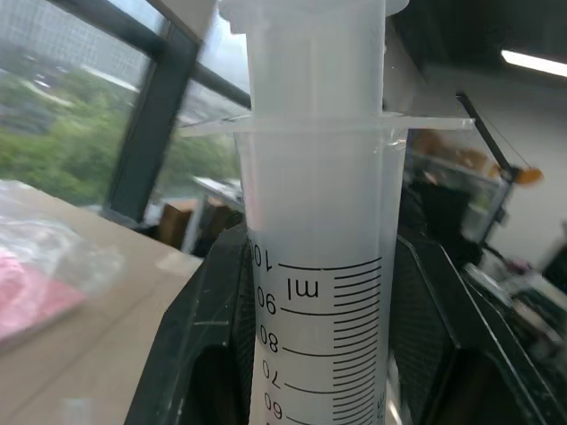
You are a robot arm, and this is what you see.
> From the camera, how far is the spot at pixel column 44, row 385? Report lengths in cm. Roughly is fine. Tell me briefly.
In camera coordinates, the spot at pixel column 44, row 385 has a depth of 28 cm.
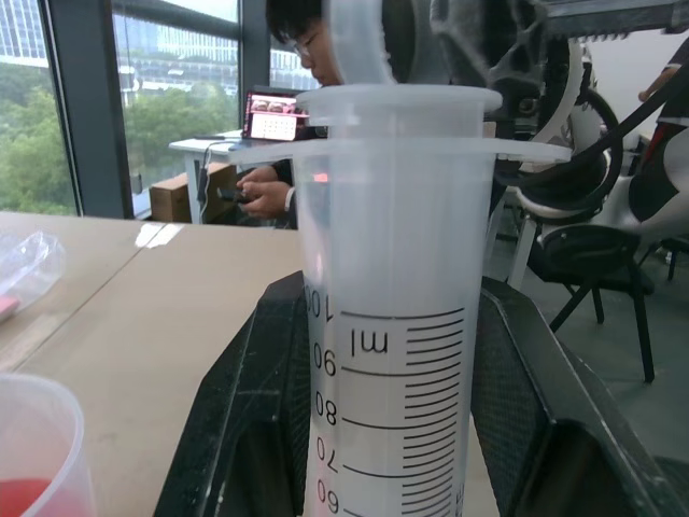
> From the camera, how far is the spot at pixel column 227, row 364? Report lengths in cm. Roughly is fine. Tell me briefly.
In camera coordinates, the spot at pixel column 227, row 364 has a depth of 7 cm.
